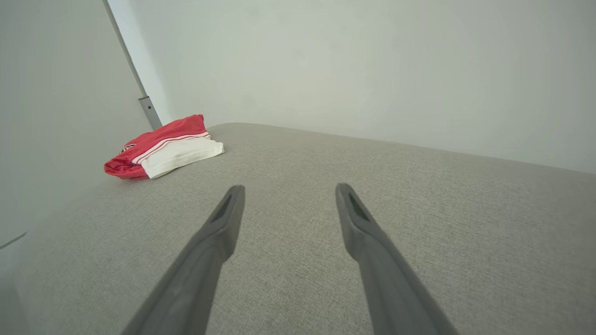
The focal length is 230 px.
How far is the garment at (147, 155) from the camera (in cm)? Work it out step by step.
Actual size ≈ 20.1 cm
Edge pixels: (105, 171), (208, 133)
Apparent size = √((208 − 105)² + (171 − 133)²) = 110 px
Depth = focal length × actual size / apparent size = 230 × 20.1 / 110 = 42.0 cm
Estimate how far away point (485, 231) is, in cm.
20.7
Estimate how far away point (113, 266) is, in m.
0.25
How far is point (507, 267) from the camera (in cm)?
17.6
